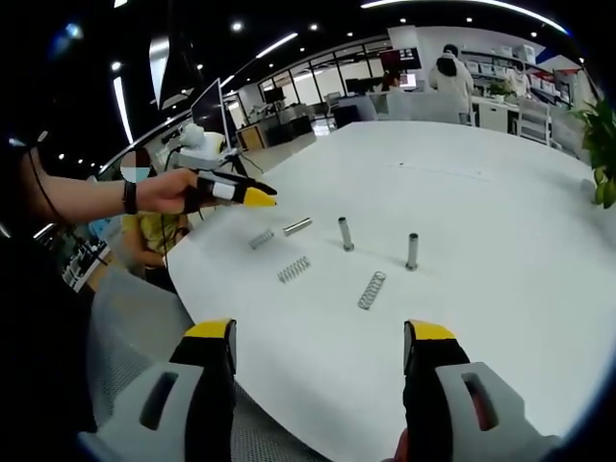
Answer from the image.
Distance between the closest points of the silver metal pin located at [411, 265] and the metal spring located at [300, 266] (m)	0.150 metres
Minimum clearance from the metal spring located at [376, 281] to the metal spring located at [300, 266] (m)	0.103 metres
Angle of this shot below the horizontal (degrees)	36°
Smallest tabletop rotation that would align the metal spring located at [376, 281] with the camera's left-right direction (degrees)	53°
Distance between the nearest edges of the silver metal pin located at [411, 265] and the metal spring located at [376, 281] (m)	0.032 metres
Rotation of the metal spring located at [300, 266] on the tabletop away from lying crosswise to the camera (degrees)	31°
